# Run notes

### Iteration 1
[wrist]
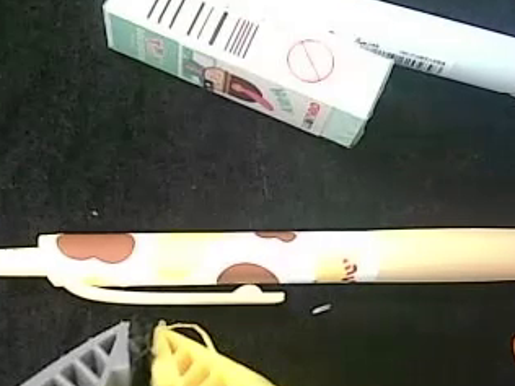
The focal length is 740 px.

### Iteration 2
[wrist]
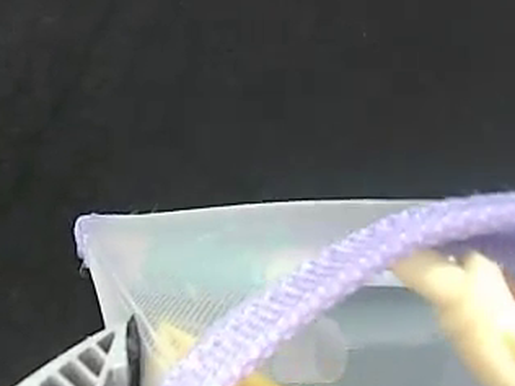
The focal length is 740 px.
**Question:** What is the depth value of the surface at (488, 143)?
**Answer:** It's roughly 360 mm from the lens.

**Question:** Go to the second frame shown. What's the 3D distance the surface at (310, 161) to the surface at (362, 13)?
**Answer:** Around 82 mm, point to point.

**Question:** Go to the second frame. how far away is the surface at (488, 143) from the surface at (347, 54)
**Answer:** Around 79 mm.

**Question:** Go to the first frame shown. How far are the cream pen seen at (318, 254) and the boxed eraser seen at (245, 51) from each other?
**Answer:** That's roughly 47 mm.

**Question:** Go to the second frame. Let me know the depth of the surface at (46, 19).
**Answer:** It's about 314 mm away.

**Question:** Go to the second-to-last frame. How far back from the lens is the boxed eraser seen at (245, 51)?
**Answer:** Roughly 163 mm.

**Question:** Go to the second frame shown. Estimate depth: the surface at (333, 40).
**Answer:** Approximately 352 mm.

